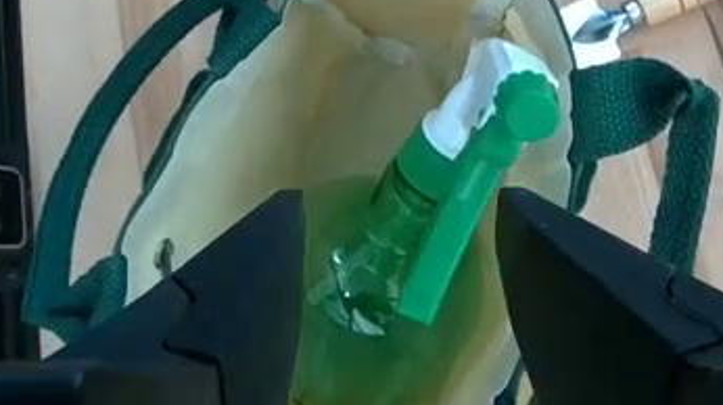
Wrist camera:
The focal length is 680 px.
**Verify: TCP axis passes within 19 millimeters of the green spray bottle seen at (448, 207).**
no

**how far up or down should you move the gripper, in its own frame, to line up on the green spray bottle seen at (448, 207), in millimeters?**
34 down

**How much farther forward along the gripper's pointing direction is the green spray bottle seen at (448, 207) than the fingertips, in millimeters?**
67

